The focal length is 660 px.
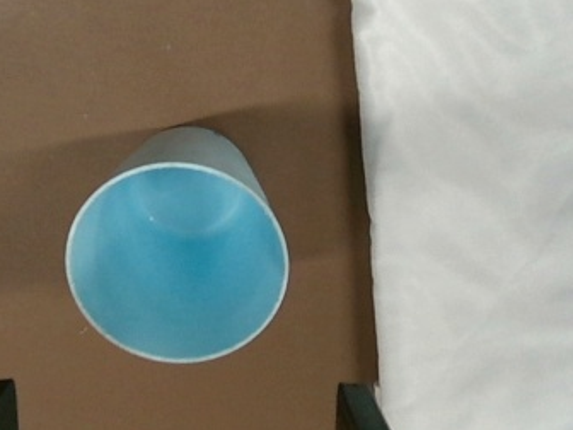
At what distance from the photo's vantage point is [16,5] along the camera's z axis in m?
0.263

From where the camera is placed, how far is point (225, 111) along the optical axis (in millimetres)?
288

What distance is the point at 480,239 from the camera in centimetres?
31.0

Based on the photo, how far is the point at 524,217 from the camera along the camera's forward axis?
0.308m

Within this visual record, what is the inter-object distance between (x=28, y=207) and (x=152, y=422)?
0.135m

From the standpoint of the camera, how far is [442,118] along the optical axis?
287mm

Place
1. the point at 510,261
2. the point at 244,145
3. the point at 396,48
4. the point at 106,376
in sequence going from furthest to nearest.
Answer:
the point at 106,376
the point at 510,261
the point at 244,145
the point at 396,48

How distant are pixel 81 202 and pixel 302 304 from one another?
0.118 metres

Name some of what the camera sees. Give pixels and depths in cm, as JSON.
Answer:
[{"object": "cup", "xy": [178, 260], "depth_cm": 29.9}]

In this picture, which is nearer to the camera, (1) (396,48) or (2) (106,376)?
(1) (396,48)

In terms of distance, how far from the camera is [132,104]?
0.930 ft

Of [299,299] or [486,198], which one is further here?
[299,299]

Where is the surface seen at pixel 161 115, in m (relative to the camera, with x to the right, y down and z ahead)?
(-0.055, -0.044, 0.286)

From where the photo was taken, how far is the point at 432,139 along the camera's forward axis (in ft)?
0.950

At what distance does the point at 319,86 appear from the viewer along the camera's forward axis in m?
0.287

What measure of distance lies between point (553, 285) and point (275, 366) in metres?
0.138

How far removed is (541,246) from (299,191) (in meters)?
0.113

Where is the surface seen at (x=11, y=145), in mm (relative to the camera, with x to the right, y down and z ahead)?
(-124, -31, 286)
